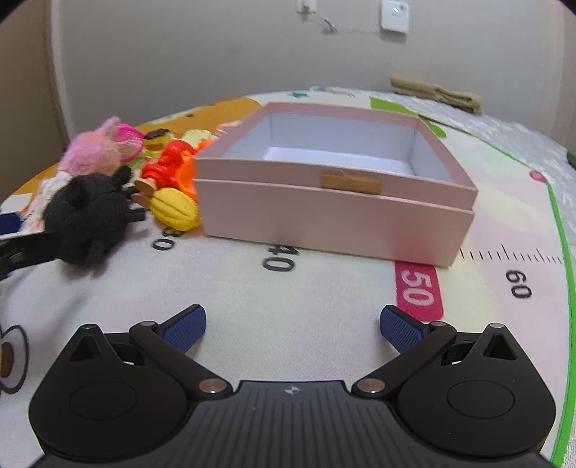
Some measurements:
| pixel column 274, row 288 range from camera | 0.171m. |
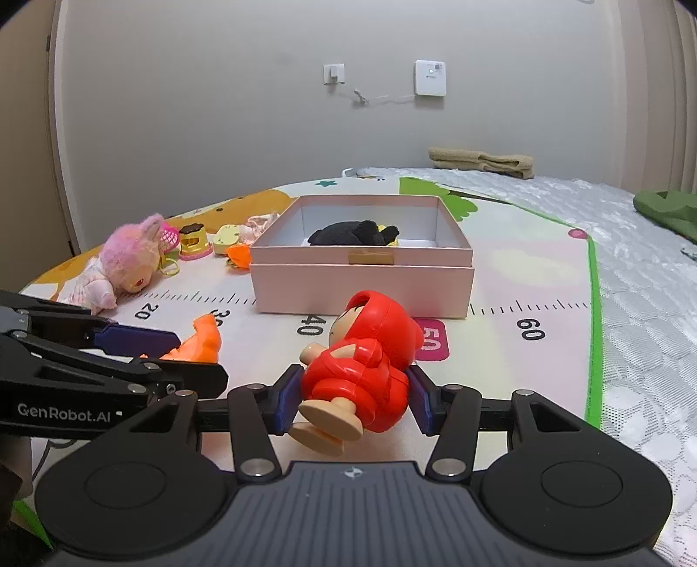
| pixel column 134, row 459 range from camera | 0.048m. |
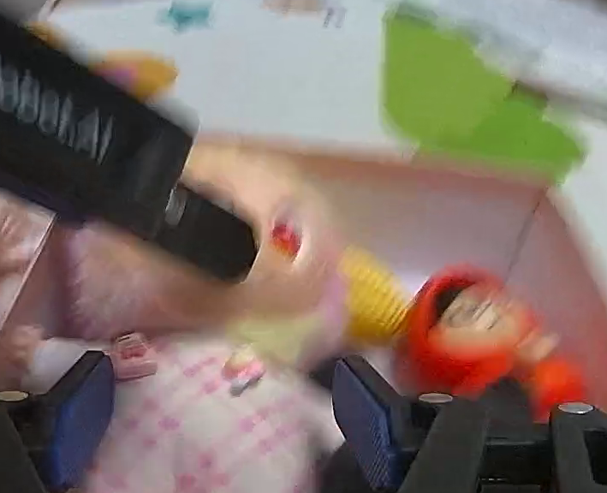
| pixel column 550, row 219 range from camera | 0.253m. |
